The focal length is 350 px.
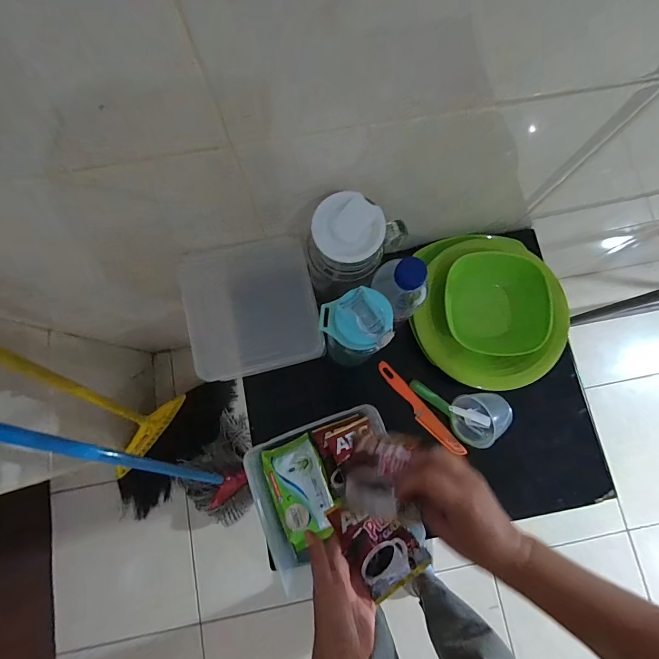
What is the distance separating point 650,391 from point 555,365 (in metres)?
0.910

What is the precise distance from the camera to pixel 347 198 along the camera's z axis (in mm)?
367

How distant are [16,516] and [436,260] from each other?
3.675 ft

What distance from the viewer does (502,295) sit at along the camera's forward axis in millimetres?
526

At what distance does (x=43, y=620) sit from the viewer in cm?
87.0

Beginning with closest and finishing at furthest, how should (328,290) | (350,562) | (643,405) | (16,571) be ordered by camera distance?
1. (350,562)
2. (328,290)
3. (16,571)
4. (643,405)

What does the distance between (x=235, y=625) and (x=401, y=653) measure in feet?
1.570

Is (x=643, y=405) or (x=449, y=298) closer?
(x=449, y=298)

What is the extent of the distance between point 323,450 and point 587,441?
1.318ft

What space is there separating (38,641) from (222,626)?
429 mm

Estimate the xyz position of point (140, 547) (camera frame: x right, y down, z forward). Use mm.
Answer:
(-516, 594, 960)

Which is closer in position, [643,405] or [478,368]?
[478,368]

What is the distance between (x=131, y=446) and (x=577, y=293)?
1.545 m

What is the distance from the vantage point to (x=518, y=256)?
0.516 m

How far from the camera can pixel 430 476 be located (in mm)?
309

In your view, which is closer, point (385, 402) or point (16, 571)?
point (385, 402)

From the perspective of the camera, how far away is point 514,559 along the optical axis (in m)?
0.299

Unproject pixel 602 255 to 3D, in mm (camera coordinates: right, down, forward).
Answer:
(984, -268, 1270)

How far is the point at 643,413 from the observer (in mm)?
1135

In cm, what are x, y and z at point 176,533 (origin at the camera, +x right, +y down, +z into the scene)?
(-41.5, 55.3, 95.4)

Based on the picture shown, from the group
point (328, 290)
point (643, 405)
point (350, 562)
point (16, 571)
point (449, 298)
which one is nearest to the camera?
point (350, 562)

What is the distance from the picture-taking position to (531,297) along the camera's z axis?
0.514 meters

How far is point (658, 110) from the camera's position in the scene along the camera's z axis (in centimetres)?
109.5
